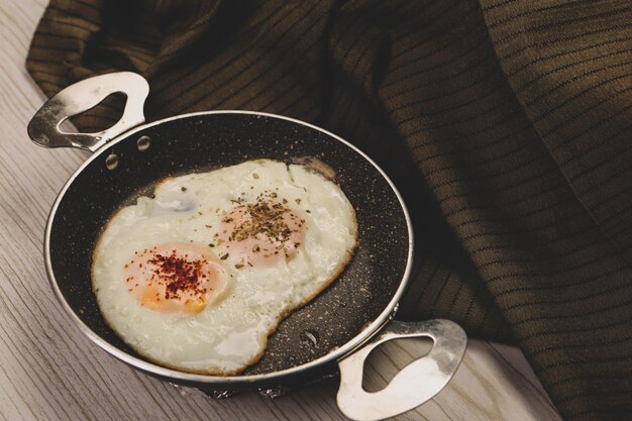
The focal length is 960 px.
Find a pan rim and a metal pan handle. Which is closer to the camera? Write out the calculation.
Pan rim: pixel (228, 380), depth ≈ 38.4 cm
Metal pan handle: pixel (84, 103), depth ≈ 48.0 cm
Depths: 38.4 < 48.0
Answer: pan rim
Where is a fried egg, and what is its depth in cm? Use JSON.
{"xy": [221, 262], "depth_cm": 45.0}
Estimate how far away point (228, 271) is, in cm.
44.7
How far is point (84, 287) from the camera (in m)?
0.440
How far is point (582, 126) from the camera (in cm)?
44.5
